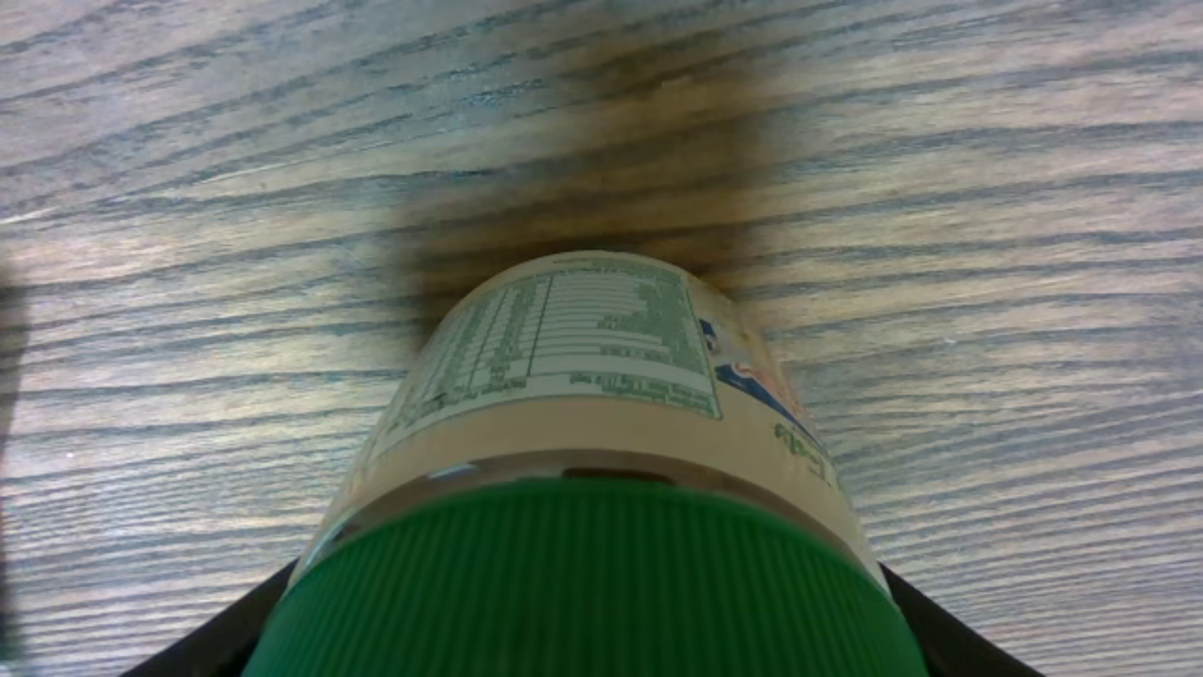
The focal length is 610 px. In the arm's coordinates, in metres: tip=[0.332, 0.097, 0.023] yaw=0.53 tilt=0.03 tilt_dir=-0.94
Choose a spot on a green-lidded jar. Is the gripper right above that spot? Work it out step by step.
Green-lidded jar: at (591, 523)
Spot straight below the gripper: (596, 441)
Gap right in the image ≈ -0.001 m
Gap up in the image ≈ 0.033 m, ignoring height (the point only appears below the landing spot because of the viewpoint)
Image right, in the arm's axes = (cos(yaw), sin(yaw)) = (cos(0.53), sin(0.53)) = (0.863, 0.506)
Image up, in the arm's axes = (-sin(yaw), cos(yaw)) = (-0.506, 0.863)
Move = gap right × image right + gap up × image up = -0.001 × (0.863, 0.506) + 0.033 × (-0.506, 0.863) = (-0.018, 0.028) m
Target = tip + move = (0.332, 0.097) + (-0.018, 0.028) = (0.314, 0.125) m
Length of the move = √((-0.018)² + 0.028²) = 0.033 m
Lined up (within 0.02 m)? 0.033 ≥ 0.02, so no
